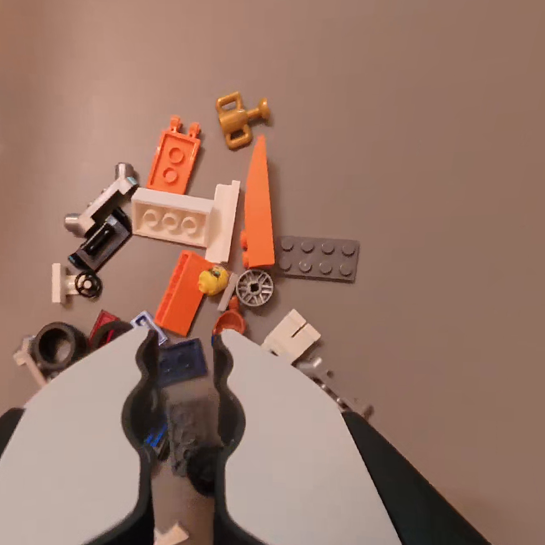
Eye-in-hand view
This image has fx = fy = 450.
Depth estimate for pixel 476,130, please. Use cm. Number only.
20.9
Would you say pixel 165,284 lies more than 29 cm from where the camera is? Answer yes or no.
No.
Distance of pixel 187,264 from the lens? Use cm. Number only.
17.9
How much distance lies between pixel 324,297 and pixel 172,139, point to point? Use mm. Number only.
90
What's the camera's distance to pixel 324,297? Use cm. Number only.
19.4
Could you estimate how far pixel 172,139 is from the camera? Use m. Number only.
0.194
